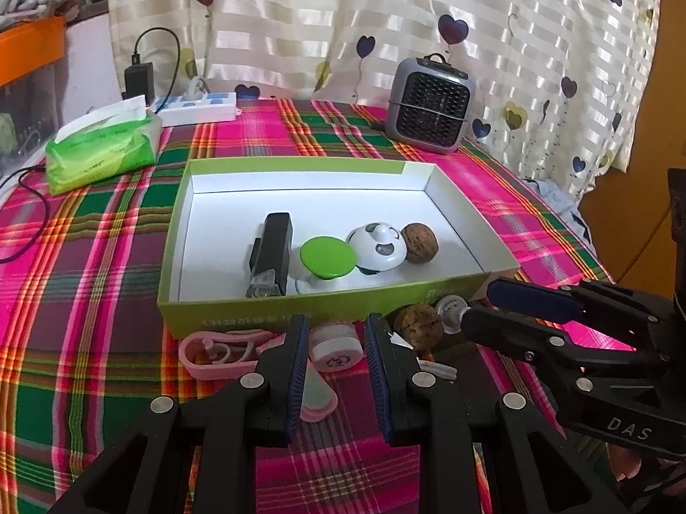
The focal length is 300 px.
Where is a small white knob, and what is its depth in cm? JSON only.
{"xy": [451, 309], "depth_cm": 18.2}
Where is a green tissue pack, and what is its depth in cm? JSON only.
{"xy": [102, 150], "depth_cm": 23.1}
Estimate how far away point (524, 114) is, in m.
0.589
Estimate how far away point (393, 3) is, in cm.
38.2
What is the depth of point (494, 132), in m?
0.594
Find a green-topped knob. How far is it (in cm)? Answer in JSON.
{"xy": [327, 257], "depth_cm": 17.6}
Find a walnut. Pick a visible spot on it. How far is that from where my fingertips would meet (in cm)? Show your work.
Where the fingertips would meet: pixel (335, 324), depth ~ 13.1 cm
Walnut: pixel (420, 242), depth ~ 21.6 cm
Forward = object depth - fingertip depth = 21.6 - 13.1 = 8.5 cm
Right of the fingertips ~ 6.3 cm
Down from the fingertips ~ -3.7 cm
Straight-line distance = sqrt(forward**2 + right**2 + down**2) = sqrt(8.5**2 + 6.3**2 + (-3.7)**2) = 11.2 cm
